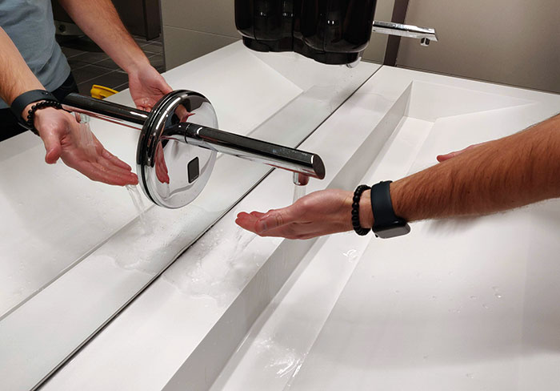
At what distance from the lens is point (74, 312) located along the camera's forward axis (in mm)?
593

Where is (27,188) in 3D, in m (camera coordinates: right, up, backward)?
(-0.28, 0.01, -0.51)

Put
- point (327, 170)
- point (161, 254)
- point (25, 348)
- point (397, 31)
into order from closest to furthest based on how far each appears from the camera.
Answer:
point (25, 348)
point (161, 254)
point (327, 170)
point (397, 31)

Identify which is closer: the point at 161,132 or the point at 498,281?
the point at 161,132

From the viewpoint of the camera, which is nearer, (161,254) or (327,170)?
(161,254)

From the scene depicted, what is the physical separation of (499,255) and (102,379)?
0.69 metres

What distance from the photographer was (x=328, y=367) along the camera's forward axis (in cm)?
68

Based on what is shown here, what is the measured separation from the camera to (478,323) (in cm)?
73

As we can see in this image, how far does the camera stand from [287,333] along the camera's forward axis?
29.2 inches

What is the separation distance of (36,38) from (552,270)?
0.85 meters

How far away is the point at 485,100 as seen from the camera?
4.54 ft

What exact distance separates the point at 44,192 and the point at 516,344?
0.67 metres

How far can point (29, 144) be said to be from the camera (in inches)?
20.2

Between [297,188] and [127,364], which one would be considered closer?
[127,364]

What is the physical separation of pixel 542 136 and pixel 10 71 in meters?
0.60

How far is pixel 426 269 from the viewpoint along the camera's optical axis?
0.86m

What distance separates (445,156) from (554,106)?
2.34 ft

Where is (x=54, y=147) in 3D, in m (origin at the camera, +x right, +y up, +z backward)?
(-0.26, 0.05, -0.53)

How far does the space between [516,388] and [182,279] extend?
49 centimetres

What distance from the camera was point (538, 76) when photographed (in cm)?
163

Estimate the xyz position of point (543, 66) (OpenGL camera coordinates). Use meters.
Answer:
(0.91, 0.45, -1.61)

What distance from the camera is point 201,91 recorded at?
73cm

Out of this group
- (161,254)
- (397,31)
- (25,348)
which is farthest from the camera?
(397,31)
